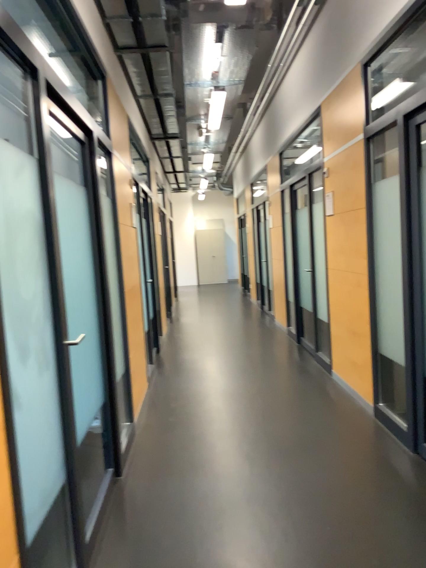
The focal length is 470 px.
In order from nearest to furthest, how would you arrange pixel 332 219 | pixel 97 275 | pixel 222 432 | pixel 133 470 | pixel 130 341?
pixel 97 275
pixel 133 470
pixel 222 432
pixel 130 341
pixel 332 219

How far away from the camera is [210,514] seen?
2379 mm

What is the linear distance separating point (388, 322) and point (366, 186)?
1025 millimetres

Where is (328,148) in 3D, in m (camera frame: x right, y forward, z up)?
(0.97, 3.99, 1.13)

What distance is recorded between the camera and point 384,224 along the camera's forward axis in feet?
10.3

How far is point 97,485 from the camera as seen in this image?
2635 millimetres

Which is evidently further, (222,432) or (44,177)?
(222,432)

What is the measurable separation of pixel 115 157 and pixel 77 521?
97.1 inches

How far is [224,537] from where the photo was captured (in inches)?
86.6

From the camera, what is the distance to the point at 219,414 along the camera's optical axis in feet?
12.3

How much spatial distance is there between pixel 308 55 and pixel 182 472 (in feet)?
12.7

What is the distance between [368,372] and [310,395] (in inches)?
24.9

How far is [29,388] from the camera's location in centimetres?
152

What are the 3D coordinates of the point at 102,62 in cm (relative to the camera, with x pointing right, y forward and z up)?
(-83, 349, 163)

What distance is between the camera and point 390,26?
281cm

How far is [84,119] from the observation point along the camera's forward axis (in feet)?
8.45

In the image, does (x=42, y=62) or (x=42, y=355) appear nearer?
(x=42, y=355)

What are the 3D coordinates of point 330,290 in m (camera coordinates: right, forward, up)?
(1.04, 4.18, -0.07)

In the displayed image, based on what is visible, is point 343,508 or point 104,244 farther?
point 104,244

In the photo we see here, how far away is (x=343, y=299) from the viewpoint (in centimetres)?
397

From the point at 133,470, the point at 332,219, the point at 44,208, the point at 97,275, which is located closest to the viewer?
the point at 44,208

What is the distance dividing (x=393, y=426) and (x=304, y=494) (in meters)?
1.10

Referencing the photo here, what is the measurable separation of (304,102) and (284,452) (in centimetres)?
345
